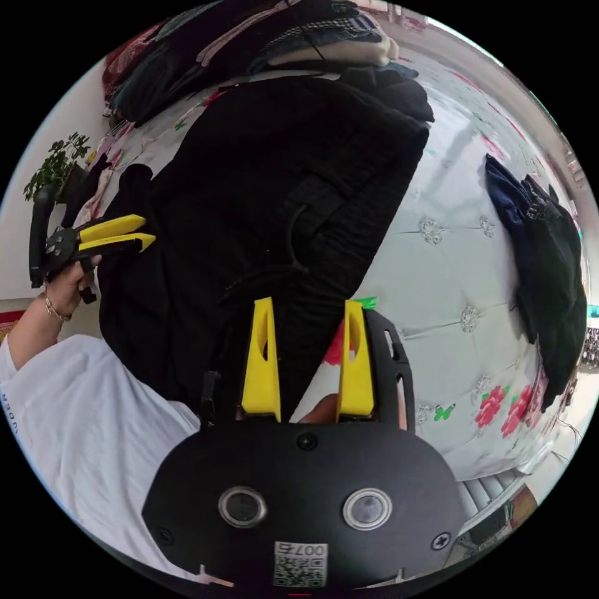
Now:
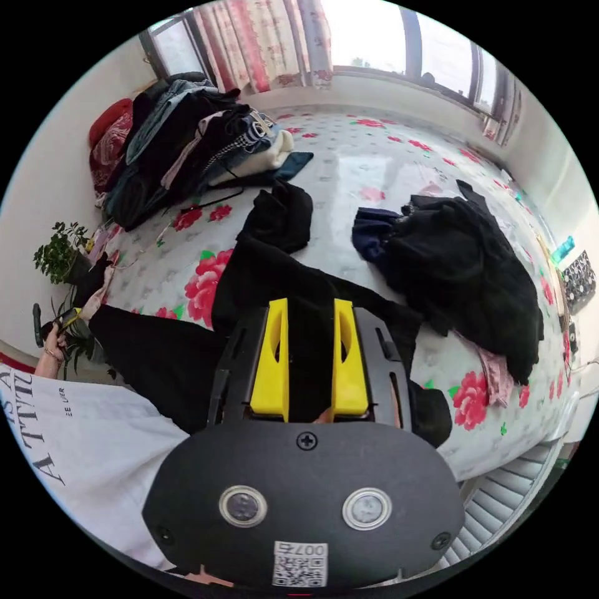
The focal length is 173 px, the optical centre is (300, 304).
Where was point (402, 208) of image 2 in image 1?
[523, 183]
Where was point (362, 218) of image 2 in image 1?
[495, 167]
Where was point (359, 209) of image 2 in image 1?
[488, 156]
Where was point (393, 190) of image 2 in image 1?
[508, 157]
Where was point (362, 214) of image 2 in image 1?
[495, 164]
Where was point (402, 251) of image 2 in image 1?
[545, 238]
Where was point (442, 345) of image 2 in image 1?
[528, 351]
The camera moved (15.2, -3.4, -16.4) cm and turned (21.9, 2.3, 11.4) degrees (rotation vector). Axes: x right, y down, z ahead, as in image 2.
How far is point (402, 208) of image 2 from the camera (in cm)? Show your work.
Match in image 1: (523, 183)
Lens distortion: too large to triangulate
Depth by eye ≈ 40.8 cm
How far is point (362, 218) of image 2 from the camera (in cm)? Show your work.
Match in image 1: (495, 167)
Lens distortion: too large to triangulate
Depth by eye ≈ 41.0 cm
